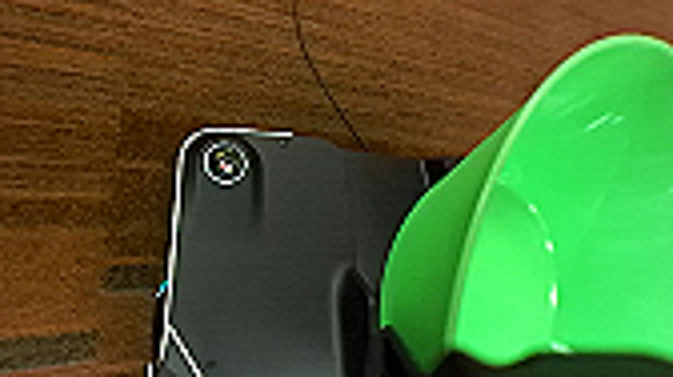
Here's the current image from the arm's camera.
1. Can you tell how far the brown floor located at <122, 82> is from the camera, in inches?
27 in
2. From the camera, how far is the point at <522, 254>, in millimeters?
177 mm
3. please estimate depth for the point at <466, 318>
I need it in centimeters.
16 cm
